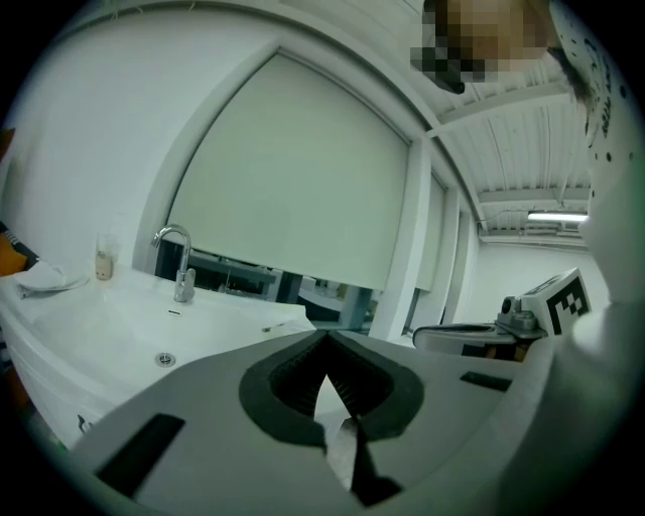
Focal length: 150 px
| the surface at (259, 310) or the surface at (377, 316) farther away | the surface at (377, 316) |
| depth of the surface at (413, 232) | 116 cm |
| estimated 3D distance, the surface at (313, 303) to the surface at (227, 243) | 108 cm |
